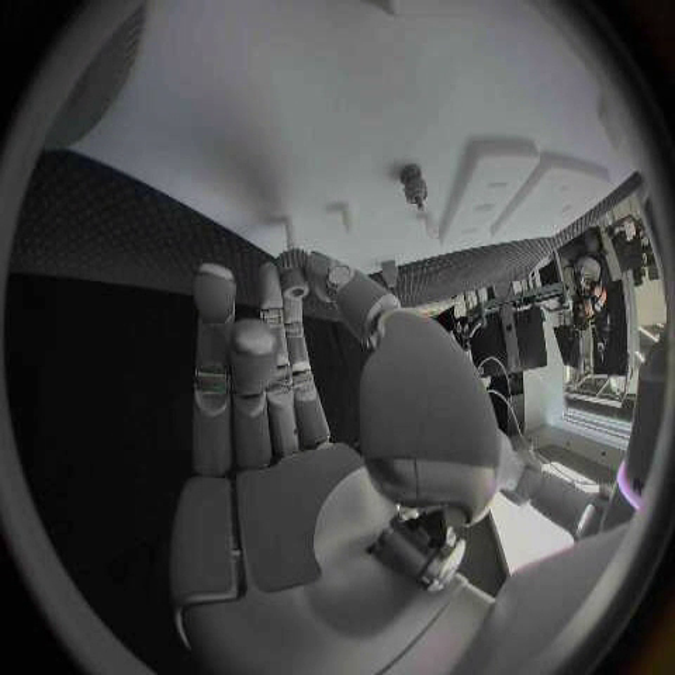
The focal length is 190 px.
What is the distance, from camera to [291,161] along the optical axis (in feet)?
0.259

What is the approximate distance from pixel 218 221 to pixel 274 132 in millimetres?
64

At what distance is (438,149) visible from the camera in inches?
2.99

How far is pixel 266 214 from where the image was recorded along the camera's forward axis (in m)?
0.112

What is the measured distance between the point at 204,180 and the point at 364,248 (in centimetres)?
14.9

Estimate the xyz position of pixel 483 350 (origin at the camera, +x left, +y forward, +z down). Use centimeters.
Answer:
(-94.2, 96.8, 6.7)

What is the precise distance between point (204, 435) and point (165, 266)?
0.143m

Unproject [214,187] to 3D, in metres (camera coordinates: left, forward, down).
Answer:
(0.064, 0.079, -0.065)

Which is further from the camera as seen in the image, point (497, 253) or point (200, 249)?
point (497, 253)

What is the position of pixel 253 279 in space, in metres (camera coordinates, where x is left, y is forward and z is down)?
(0.093, 0.209, -0.055)

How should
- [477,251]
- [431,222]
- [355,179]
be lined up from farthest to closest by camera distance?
[477,251] > [431,222] > [355,179]

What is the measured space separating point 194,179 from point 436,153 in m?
0.131

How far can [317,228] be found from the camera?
0.139 metres

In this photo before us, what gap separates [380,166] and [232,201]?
0.287 ft

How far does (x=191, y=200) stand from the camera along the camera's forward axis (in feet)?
0.259

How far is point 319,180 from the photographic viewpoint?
0.312 ft

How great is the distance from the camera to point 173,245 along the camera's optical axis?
0.360 ft

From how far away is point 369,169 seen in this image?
91 millimetres

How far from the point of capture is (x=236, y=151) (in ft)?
0.212

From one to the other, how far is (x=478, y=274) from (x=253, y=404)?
477 millimetres

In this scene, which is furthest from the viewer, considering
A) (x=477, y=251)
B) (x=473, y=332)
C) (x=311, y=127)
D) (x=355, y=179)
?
(x=473, y=332)

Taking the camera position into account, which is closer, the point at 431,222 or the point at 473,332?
the point at 431,222

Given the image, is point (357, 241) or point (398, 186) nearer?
point (398, 186)
